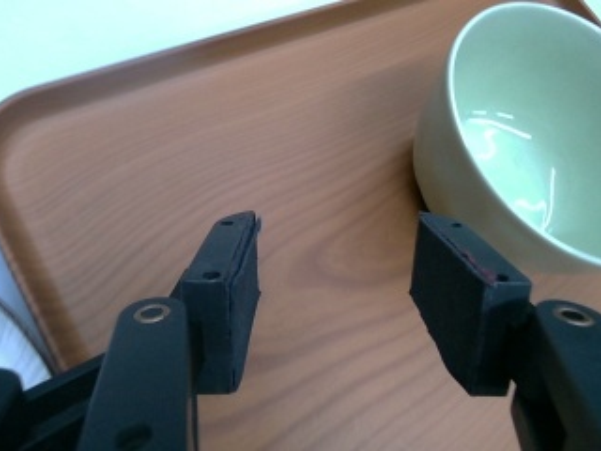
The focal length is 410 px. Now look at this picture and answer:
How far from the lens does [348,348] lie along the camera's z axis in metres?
0.171

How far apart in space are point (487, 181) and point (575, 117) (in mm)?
107

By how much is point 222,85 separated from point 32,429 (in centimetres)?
17.0

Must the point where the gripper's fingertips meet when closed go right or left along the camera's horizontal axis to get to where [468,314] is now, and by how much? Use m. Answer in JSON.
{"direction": "right", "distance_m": 0.024}

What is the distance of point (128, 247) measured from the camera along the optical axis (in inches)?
6.32

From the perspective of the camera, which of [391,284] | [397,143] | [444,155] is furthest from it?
[397,143]

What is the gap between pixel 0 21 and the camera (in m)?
0.178

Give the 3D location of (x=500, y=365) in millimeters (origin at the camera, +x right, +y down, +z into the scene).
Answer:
(38, 27, 77)

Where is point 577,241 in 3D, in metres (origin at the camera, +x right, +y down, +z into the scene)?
(0.133, 0.008, 0.196)

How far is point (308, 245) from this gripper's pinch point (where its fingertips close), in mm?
69

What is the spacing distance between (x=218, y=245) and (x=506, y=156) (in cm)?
18.9

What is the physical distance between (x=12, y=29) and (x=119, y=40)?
0.144ft

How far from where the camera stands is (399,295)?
186 millimetres

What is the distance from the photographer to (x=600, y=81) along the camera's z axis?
19.9cm

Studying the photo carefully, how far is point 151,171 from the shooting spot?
6.83 inches

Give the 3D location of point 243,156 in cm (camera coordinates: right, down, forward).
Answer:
(-2.7, -3.2, 18.8)

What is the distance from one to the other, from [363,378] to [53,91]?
6.86 inches

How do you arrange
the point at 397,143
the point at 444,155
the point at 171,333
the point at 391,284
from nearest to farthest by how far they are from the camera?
the point at 171,333
the point at 444,155
the point at 391,284
the point at 397,143

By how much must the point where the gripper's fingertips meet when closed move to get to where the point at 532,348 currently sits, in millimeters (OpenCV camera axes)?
(31, 13, -45)

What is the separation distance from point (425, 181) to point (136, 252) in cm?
12.7

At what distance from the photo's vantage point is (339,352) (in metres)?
0.170

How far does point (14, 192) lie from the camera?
0.155 metres

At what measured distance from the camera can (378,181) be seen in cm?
20.5

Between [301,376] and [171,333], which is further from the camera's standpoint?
[301,376]

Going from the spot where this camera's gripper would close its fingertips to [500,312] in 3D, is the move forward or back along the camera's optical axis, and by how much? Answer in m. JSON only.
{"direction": "back", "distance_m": 0.040}

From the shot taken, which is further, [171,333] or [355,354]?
[355,354]
